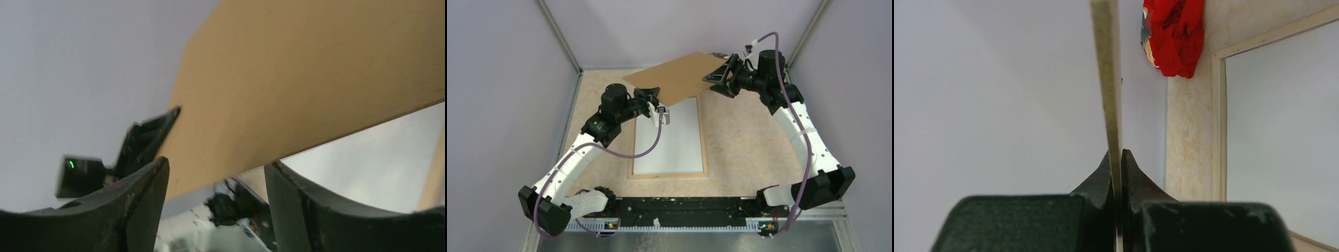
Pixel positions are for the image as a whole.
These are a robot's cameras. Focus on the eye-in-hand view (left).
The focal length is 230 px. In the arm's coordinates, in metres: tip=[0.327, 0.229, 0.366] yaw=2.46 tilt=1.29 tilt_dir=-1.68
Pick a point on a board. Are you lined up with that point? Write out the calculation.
Board: at (315, 79)
Going straight down, the gripper lands at: (240, 157)
Gap right in the image ~ 0.047 m
Gap up in the image ~ 0.047 m
Image right, in the arm's axes = (cos(yaw), sin(yaw)) = (cos(2.46), sin(2.46)) = (-0.777, 0.630)
Image up, in the arm's axes = (-sin(yaw), cos(yaw)) = (-0.630, -0.777)
Move = gap right * image right + gap up * image up = 0.047 * (-0.777, 0.630) + 0.047 * (-0.630, -0.777) = (-0.066, -0.007) m
Target = tip + move = (0.327, 0.229) + (-0.066, -0.007) = (0.261, 0.222) m
Length of the move = sqrt((-0.066)**2 + (-0.007)**2) = 0.066 m
Lined up (within 0.02 m)? 0.066 >= 0.02, so no
